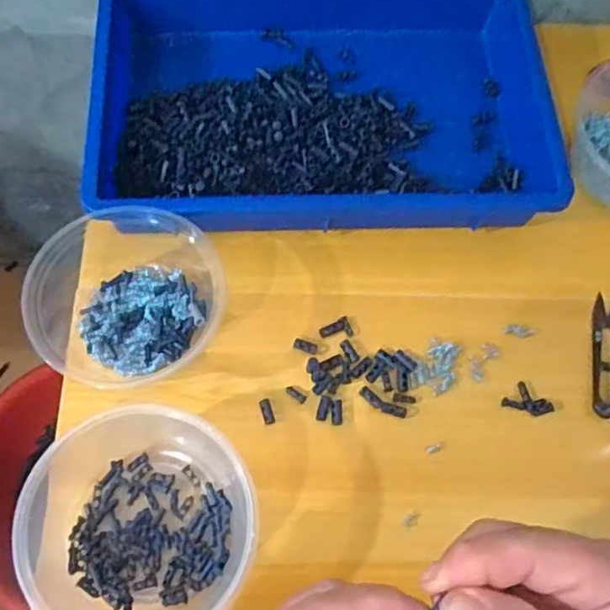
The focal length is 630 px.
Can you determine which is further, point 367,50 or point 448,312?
point 367,50

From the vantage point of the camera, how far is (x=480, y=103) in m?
0.58

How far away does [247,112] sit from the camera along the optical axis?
1.781ft

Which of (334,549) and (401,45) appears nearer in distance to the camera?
(334,549)

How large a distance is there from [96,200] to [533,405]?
0.35 metres

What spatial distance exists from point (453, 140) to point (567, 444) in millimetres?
272

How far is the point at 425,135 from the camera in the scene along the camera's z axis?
1.835 ft

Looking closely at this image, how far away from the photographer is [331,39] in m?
0.59

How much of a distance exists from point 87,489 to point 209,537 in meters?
0.09

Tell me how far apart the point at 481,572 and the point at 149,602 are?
0.824 feet

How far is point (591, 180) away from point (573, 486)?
24.7 cm

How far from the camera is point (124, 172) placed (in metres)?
0.50

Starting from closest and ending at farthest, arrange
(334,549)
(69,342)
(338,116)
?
(334,549), (69,342), (338,116)

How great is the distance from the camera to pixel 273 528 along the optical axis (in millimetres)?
424

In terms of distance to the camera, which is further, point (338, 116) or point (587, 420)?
point (338, 116)

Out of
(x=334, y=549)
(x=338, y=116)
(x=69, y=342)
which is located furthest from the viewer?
(x=338, y=116)

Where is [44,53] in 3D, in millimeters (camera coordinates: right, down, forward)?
(-272, -262, 650)

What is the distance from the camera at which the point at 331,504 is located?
432 millimetres

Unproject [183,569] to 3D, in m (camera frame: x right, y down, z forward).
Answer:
(-0.080, 0.175, 0.406)

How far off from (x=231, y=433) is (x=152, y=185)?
20.7 cm

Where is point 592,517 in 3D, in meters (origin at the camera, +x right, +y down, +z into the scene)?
(0.202, 0.150, 0.448)

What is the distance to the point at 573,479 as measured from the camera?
1.499ft

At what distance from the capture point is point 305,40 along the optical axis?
587mm
